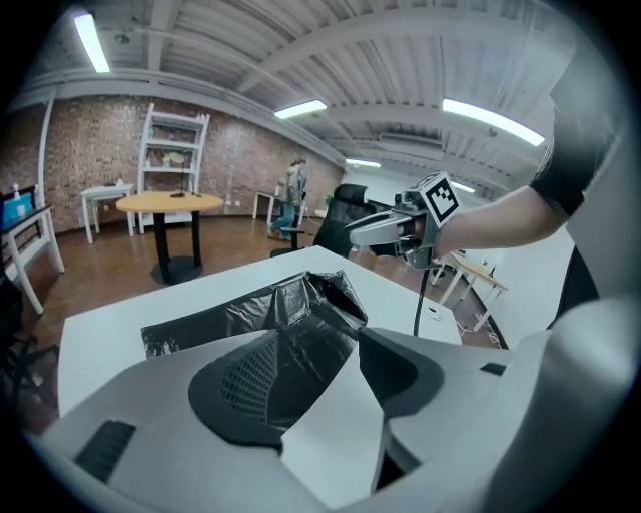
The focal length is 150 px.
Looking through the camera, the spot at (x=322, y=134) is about 4.18m away.
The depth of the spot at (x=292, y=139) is 3.76m.
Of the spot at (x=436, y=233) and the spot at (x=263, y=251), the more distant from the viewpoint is the spot at (x=263, y=251).
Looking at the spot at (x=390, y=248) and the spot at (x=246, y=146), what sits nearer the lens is the spot at (x=390, y=248).
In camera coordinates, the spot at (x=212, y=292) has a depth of 0.28m.
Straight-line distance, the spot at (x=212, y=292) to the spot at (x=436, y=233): 0.43m.
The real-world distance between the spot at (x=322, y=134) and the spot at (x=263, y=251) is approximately 4.39m.
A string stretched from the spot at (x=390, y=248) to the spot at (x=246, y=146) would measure 4.06m.
